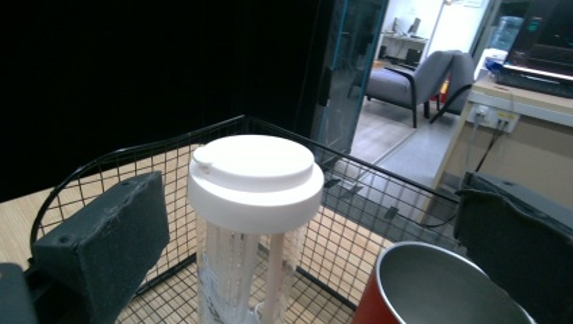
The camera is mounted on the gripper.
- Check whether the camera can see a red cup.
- Yep.
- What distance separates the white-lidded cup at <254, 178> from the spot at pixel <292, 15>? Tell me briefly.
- It comes to 127.6cm.
